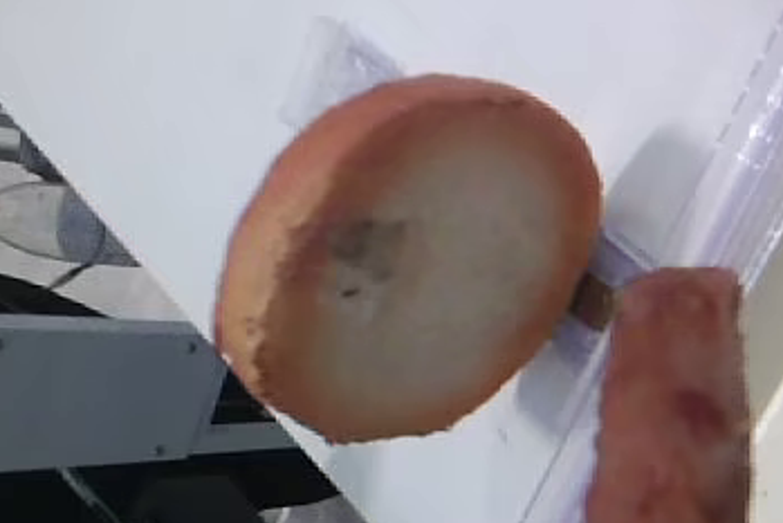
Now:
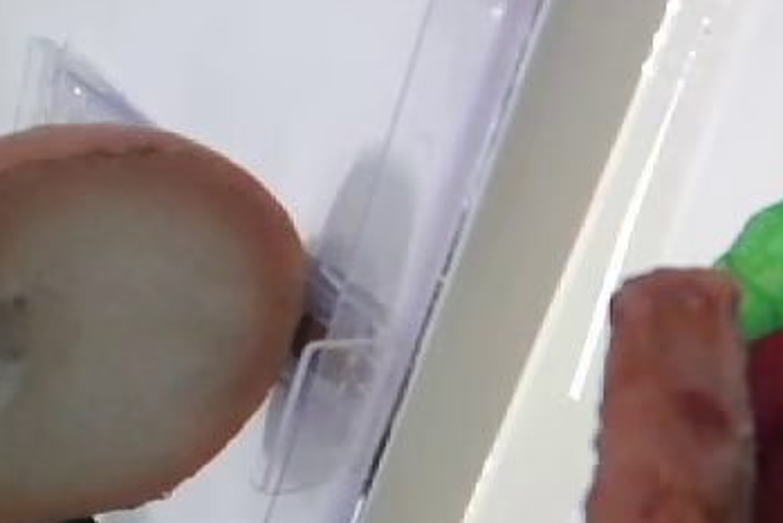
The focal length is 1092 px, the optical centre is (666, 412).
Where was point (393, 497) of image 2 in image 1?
hidden
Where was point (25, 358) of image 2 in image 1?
[389, 280]
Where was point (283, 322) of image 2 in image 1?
[570, 278]
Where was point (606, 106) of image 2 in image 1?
out of view
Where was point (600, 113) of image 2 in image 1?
out of view
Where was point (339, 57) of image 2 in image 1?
[642, 43]
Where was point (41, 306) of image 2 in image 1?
[412, 234]
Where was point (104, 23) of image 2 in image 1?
[385, 7]
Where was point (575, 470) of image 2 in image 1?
out of view
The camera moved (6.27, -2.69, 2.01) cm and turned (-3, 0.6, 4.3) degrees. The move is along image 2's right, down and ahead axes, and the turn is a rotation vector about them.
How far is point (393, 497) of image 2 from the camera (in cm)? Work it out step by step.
Same point in image 1: hidden, so can't triangulate
Depth by eye ≈ 24.5 cm
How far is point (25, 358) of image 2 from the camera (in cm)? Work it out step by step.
Same point in image 1: (389, 280)
Lens distortion: too large to triangulate
Depth by eye ≈ 22.5 cm
